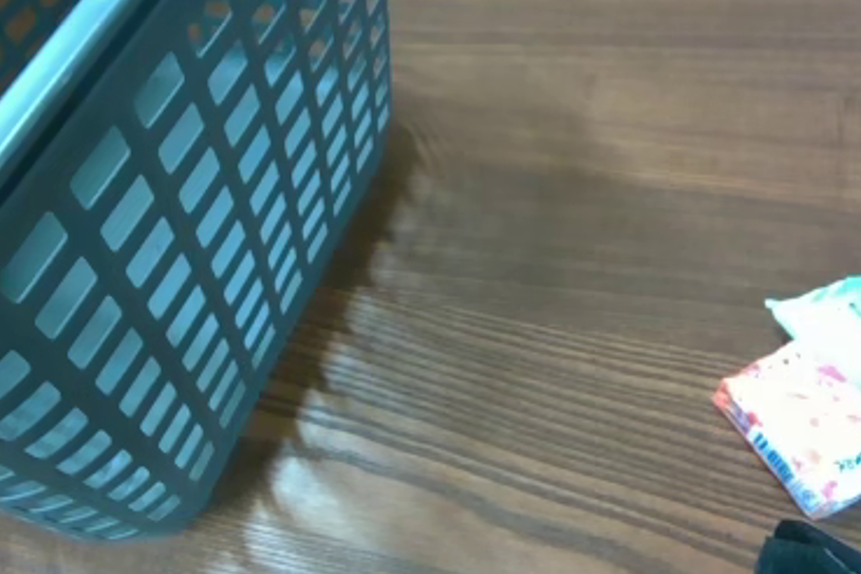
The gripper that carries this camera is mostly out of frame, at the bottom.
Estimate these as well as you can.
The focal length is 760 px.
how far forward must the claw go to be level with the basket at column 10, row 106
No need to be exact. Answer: About 5 in.
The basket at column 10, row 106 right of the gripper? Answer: No.
